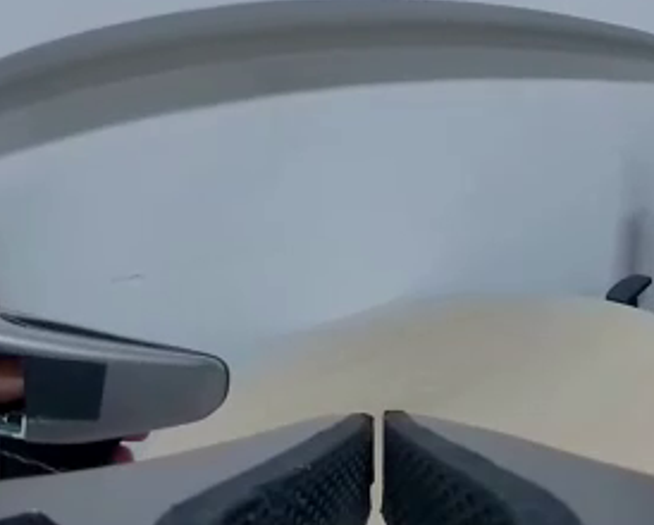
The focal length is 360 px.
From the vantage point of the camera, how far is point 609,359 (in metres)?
0.510

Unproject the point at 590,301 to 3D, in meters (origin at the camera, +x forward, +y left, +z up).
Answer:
(0.705, -0.606, -0.102)

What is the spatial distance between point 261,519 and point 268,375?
2.389 ft

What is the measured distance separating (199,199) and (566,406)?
0.839m

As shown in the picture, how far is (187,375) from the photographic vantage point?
12.9 centimetres

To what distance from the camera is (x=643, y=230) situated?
1.225 meters

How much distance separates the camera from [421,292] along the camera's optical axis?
3.312 feet

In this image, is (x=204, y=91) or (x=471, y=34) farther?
(x=471, y=34)

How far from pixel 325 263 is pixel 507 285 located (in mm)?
610

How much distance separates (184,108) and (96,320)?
0.551 meters

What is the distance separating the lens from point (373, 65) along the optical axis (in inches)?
33.38

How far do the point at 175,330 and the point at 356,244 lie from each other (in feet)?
1.663

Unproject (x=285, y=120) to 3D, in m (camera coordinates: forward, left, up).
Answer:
(0.833, 0.106, 0.340)

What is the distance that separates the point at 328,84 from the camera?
2.741 feet

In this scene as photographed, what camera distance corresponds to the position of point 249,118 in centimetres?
81.4

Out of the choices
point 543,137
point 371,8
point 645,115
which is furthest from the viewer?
point 645,115

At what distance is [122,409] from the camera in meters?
0.115

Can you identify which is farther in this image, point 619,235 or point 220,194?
point 619,235

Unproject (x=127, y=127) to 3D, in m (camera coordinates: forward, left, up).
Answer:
(0.758, 0.465, 0.300)

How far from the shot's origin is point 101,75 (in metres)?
0.716

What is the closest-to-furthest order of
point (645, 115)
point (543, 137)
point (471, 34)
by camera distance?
1. point (471, 34)
2. point (543, 137)
3. point (645, 115)

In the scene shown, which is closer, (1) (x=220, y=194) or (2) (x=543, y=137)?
(1) (x=220, y=194)

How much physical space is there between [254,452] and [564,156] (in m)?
1.331
